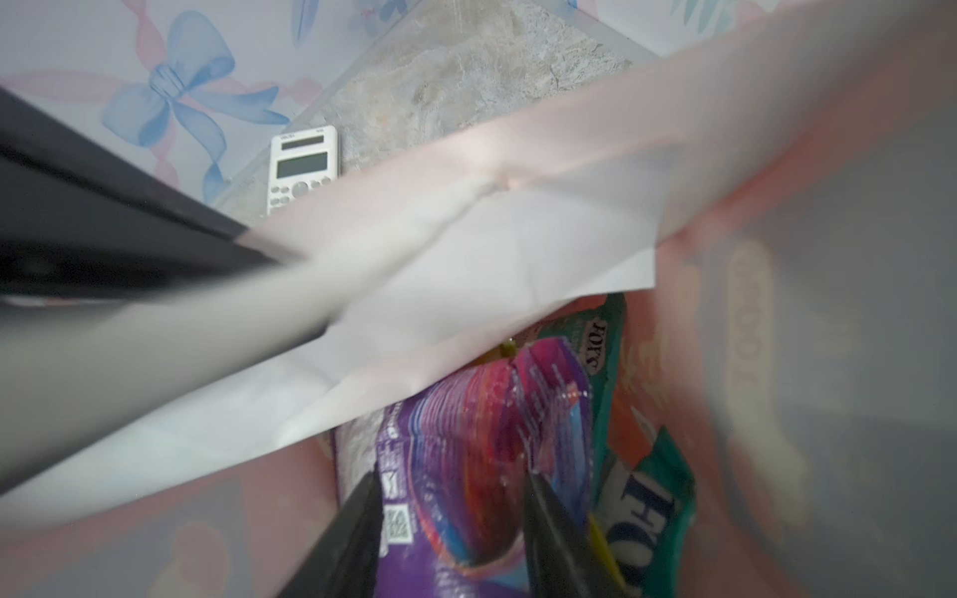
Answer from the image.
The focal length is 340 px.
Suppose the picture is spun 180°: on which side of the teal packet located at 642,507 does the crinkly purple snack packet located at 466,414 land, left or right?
right
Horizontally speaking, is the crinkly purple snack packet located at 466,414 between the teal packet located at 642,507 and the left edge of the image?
yes
